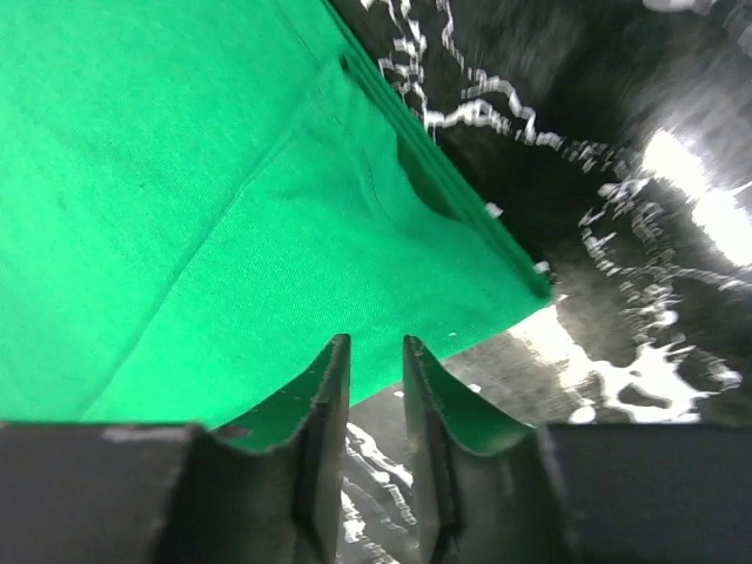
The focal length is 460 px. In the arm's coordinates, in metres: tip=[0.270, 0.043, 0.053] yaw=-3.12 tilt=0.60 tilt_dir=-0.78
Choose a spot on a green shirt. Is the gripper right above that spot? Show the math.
Green shirt: pixel (178, 176)
Where the gripper would land: (421, 294)
Gap right in the picture ≈ -0.117 m
Gap up in the picture ≈ 0.038 m
Picture right, in the arm's axes = (cos(yaw), sin(yaw)) = (cos(-3.12), sin(-3.12)) = (-1.000, -0.022)
Picture up, in the arm's axes = (-sin(yaw), cos(yaw)) = (0.022, -1.000)
Move = gap right × picture right + gap up × picture up = -0.117 × (-1.000, -0.022) + 0.038 × (0.022, -1.000) = (0.118, -0.035) m
New position = tip + move = (0.270, 0.043) + (0.118, -0.035) = (0.388, 0.008) m
Distance to move = √(0.118² + (-0.035)²) = 0.123 m
Lined up (within 0.02 m)? 0.123 ≥ 0.02, so no
